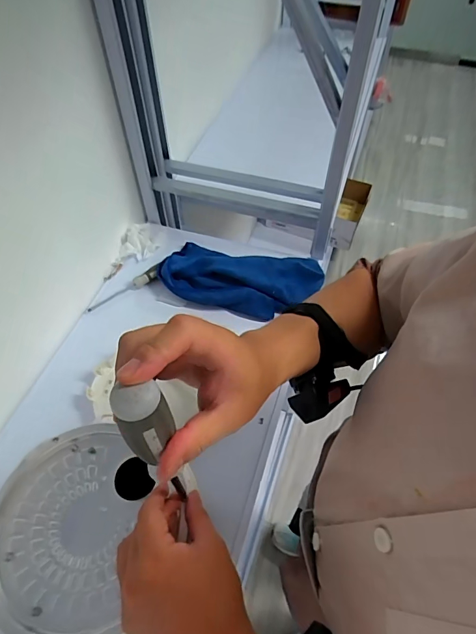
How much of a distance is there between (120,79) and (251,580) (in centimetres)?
145.3

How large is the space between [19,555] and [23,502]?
0.04 m

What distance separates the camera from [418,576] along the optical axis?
24.1cm

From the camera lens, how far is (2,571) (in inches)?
13.84

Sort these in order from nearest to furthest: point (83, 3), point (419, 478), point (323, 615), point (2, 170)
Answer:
point (419, 478) < point (323, 615) < point (83, 3) < point (2, 170)

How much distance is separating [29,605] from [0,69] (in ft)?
2.56

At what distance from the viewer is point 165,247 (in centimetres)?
85.8

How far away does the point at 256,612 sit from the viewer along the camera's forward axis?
4.113ft

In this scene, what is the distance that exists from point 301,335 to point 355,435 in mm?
98

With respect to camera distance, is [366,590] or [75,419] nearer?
[366,590]

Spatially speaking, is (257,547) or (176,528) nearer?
(176,528)

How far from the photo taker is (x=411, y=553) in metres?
0.25

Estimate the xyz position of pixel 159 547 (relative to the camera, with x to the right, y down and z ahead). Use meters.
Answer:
(-0.060, 0.174, 0.302)

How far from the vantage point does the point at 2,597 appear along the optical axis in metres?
0.34

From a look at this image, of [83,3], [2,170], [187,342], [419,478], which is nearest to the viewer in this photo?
[187,342]

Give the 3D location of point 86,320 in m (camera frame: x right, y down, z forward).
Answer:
(-0.285, 0.007, 0.751)

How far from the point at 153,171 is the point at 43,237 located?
273 mm

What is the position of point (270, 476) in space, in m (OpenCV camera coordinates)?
(0.116, 0.570, 1.425)

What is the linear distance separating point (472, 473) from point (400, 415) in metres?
0.07

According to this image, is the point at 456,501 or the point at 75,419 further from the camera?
the point at 75,419

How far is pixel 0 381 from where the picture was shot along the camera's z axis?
0.79 meters

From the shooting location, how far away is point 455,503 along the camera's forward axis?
22.4 cm

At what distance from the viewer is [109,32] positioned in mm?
641
